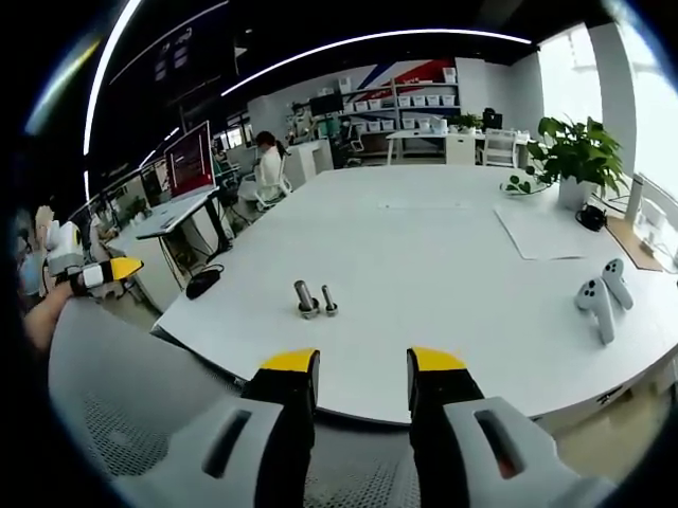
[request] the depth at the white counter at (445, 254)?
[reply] 447 millimetres
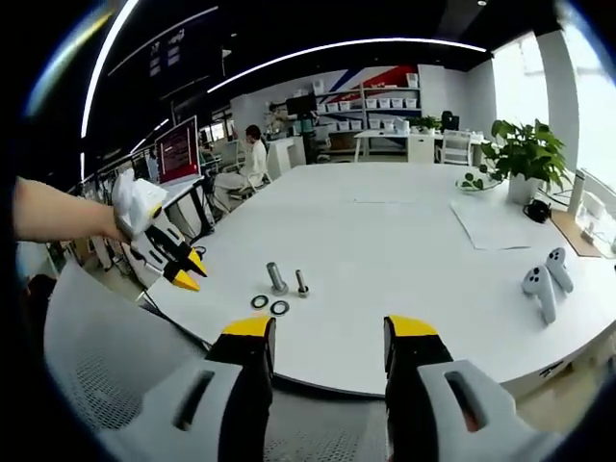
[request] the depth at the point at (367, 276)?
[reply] 384 millimetres
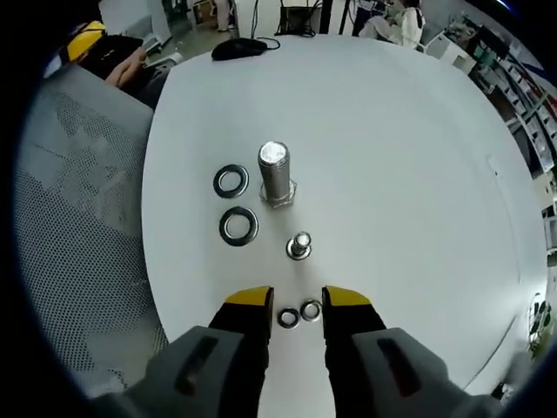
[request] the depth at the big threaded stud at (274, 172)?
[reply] 111 millimetres
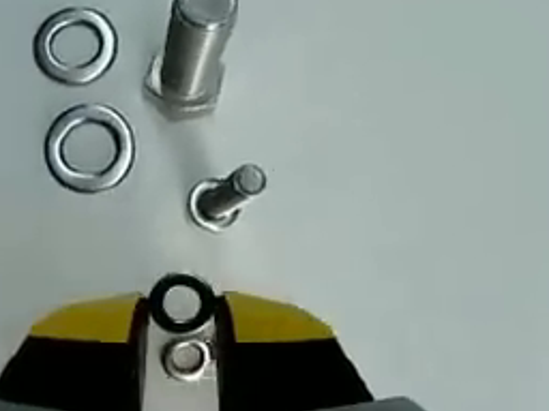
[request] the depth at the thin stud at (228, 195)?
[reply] 135 millimetres
